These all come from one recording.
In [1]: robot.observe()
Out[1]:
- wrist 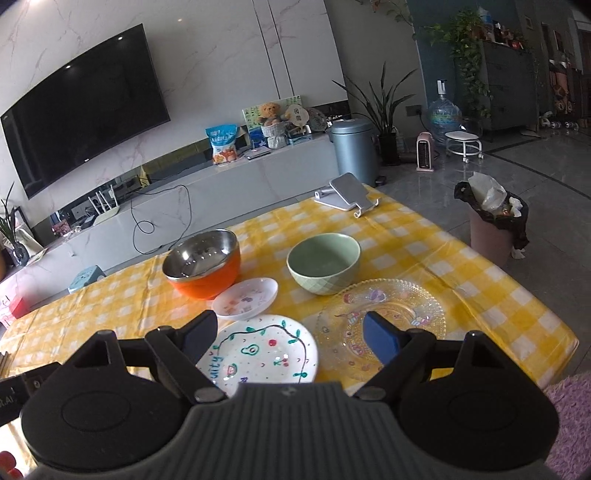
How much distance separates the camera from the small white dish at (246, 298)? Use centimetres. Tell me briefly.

Approximately 38.7 cm.

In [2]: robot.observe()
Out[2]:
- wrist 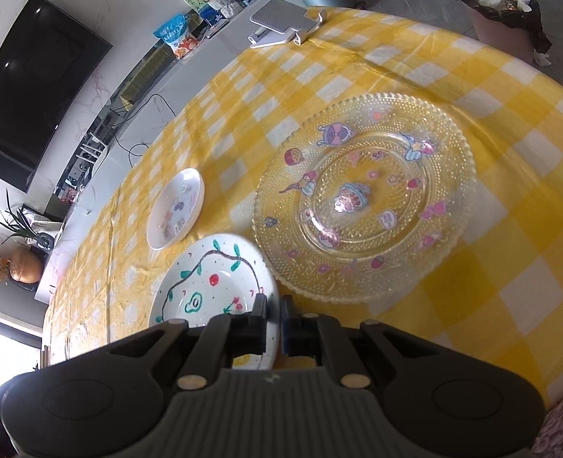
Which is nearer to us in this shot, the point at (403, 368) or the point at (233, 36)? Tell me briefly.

Going with the point at (403, 368).

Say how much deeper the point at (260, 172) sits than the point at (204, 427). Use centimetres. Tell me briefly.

20.0 cm more distance.

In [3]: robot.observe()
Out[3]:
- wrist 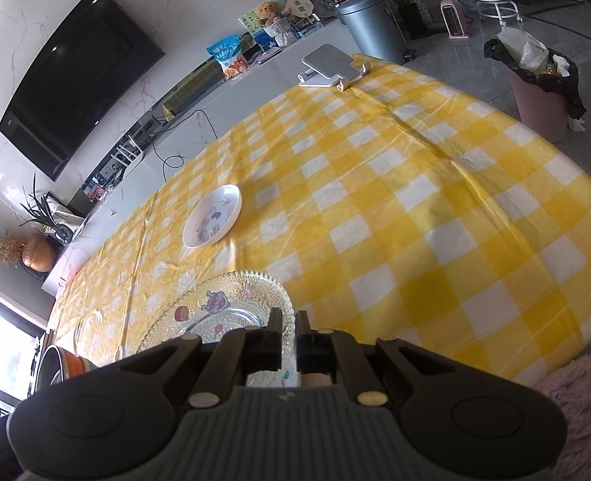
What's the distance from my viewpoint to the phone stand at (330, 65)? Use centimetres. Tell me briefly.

The phone stand at (330, 65) sits about 39.2 cm away.

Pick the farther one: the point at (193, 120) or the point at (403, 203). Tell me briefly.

It's the point at (193, 120).

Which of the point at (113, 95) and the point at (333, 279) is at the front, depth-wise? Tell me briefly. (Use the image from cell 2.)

The point at (333, 279), I think.

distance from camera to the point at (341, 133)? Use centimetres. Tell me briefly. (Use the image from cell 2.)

Depth: 19.4 cm.

